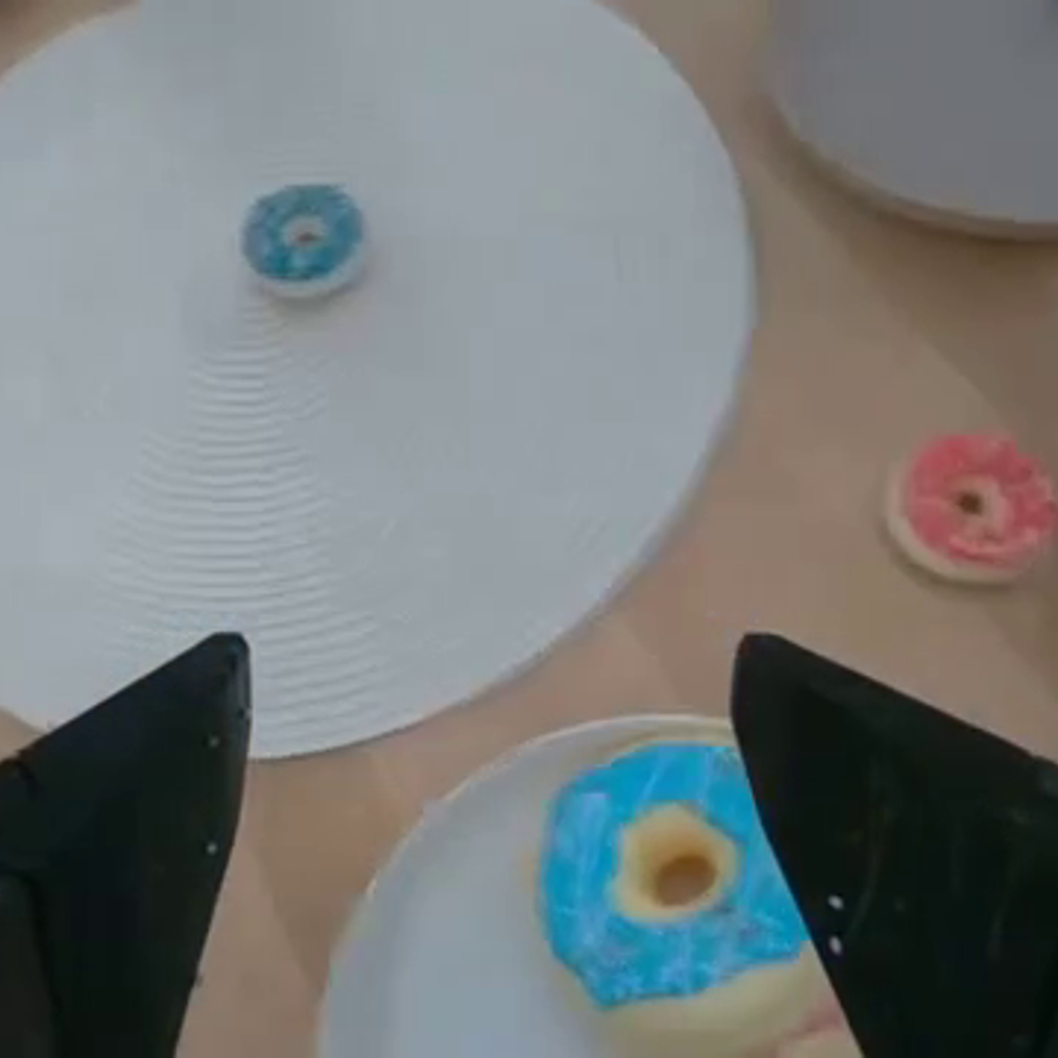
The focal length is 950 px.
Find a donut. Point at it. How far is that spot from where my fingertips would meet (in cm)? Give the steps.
Where the fingertips would meet: pixel (515, 691), depth ~ 10.9 cm
Donut: pixel (974, 512), depth ~ 28.7 cm
Ahead = object depth - fingertip depth = 28.7 - 10.9 = 17.8 cm
Right of the fingertips ~ 15.7 cm
Down from the fingertips ~ -2.4 cm
Straight-line distance = sqrt(ahead**2 + right**2 + down**2) = sqrt(17.8**2 + 15.7**2 + (-2.4)**2) = 23.9 cm
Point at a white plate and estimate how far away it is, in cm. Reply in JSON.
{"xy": [445, 974], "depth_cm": 27.4}
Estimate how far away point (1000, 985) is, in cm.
6.8
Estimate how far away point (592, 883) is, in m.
0.245
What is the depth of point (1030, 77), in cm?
35.1
